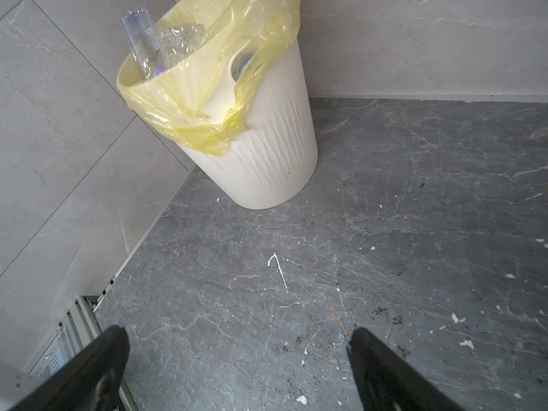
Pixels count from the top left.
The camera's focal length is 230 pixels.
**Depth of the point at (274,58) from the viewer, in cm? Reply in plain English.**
From the lens, the point at (274,58) is about 25.0 cm away.

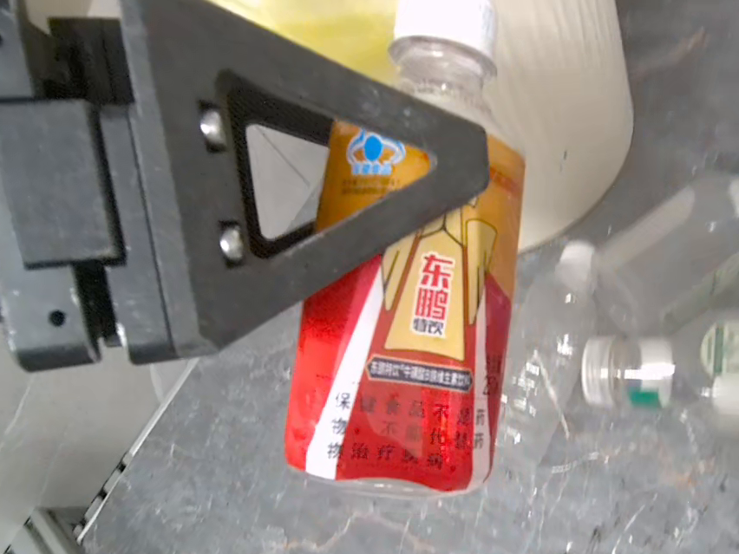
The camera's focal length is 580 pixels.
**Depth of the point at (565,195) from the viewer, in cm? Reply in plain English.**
From the lens, the point at (565,195) is about 43.4 cm away.

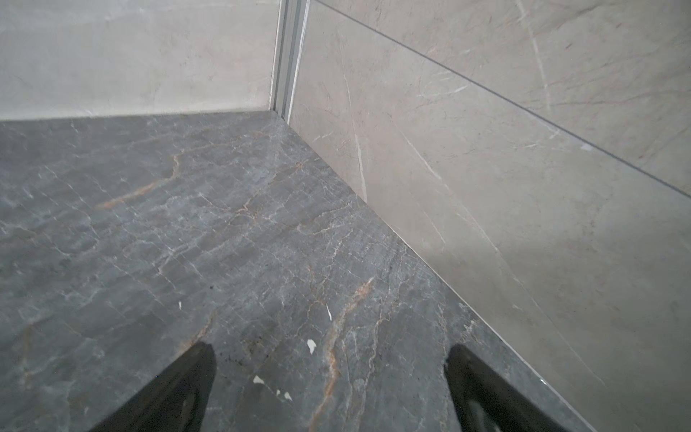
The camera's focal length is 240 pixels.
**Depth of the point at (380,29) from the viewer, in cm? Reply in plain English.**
From the lens, the point at (380,29) is about 33.6 cm away.

